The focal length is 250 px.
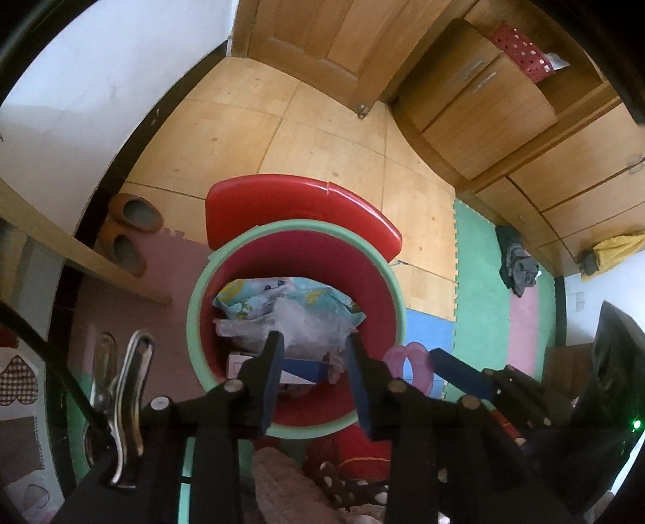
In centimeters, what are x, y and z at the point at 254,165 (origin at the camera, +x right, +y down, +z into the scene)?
(-21.1, -40.3, 82.4)

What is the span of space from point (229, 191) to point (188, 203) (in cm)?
56.6

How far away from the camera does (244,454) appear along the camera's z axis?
1.983ft

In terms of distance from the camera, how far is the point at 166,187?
71.2 cm

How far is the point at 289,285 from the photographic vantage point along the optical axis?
30.9cm

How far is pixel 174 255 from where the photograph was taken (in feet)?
2.217

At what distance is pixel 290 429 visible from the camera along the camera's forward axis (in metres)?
0.204

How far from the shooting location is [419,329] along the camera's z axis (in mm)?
873

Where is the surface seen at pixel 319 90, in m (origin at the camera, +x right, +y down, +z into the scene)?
(0.035, -0.954, 1.014)

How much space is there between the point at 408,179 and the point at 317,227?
94.7cm

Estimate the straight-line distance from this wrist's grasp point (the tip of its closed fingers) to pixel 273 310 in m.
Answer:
0.172

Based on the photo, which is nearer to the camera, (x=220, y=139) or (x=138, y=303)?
(x=138, y=303)

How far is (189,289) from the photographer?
0.671 meters

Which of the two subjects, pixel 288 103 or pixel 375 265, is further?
pixel 288 103

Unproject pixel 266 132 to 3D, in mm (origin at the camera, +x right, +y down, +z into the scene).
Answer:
(-185, -577, 872)

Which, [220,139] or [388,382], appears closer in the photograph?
[388,382]

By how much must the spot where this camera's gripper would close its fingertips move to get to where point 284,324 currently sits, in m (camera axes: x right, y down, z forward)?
(-0.033, 0.024, 0.159)

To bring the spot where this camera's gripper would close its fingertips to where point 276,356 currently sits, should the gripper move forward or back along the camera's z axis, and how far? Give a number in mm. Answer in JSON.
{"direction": "back", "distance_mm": 25}

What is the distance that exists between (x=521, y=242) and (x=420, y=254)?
897 mm

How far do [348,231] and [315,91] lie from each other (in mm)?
1136

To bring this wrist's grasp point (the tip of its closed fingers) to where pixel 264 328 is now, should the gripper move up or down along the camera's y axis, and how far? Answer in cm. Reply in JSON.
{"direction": "down", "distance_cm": 2.8}

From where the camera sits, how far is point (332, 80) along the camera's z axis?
0.931 metres

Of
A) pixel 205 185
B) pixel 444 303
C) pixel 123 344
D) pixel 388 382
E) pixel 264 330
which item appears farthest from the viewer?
pixel 444 303

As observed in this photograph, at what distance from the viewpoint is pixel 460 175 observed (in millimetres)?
1026

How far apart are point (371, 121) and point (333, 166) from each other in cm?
42.9

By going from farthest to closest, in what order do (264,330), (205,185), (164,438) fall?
(205,185)
(264,330)
(164,438)
